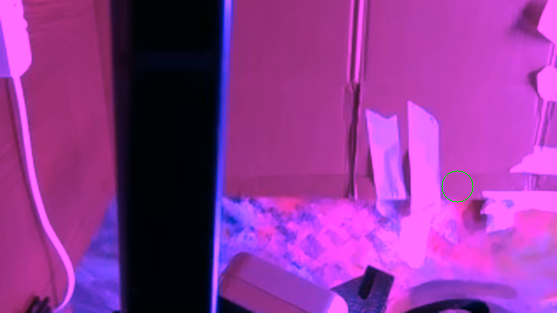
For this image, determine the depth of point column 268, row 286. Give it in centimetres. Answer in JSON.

{"result_cm": 19}

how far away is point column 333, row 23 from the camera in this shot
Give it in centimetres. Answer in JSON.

{"result_cm": 94}

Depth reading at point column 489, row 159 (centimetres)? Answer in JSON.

{"result_cm": 105}

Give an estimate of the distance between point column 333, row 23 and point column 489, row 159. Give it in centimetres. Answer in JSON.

{"result_cm": 37}

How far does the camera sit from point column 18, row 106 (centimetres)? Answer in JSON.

{"result_cm": 60}

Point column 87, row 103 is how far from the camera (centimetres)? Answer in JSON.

{"result_cm": 87}

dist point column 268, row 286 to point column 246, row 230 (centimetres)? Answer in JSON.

{"result_cm": 93}

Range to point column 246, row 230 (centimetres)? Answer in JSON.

{"result_cm": 111}

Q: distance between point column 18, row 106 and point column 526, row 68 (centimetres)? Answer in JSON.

{"result_cm": 79}

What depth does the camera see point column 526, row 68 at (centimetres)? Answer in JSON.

{"result_cm": 99}

